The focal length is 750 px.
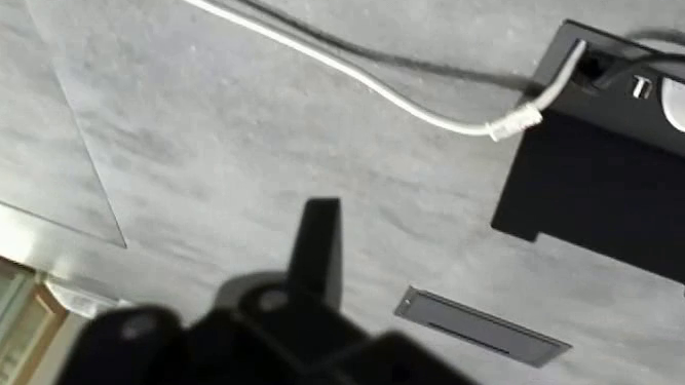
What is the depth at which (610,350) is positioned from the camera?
3.013ft

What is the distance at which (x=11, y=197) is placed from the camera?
4.215 feet

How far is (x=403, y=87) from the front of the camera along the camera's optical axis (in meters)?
0.610

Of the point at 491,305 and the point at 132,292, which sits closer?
the point at 491,305

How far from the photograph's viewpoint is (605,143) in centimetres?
57.8

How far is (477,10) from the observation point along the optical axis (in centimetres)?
49.8

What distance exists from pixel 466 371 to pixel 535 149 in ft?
2.267

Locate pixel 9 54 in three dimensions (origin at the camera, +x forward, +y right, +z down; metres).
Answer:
(0.830, -0.355, -0.149)

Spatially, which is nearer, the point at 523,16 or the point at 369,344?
the point at 369,344

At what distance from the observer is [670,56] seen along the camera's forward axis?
46.0cm

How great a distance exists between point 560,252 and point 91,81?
0.517m

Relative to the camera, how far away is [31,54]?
811 mm

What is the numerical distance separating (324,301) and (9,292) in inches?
238.02

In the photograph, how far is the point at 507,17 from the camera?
49.3 centimetres

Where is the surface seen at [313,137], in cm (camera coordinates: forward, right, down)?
(73.3, -2.7, -5.4)

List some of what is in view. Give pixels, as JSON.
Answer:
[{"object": "white cable", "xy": [229, 17]}]

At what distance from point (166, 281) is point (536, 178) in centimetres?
94.6

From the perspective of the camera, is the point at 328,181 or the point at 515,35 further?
the point at 328,181
